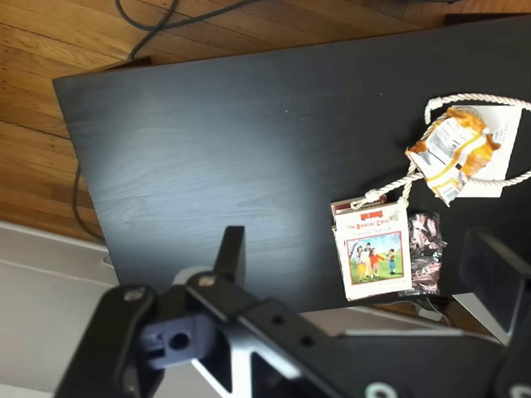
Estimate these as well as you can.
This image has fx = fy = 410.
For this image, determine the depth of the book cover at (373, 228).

Estimated at 76.6 centimeters.

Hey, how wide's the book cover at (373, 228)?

It measures about 13.2 centimeters.

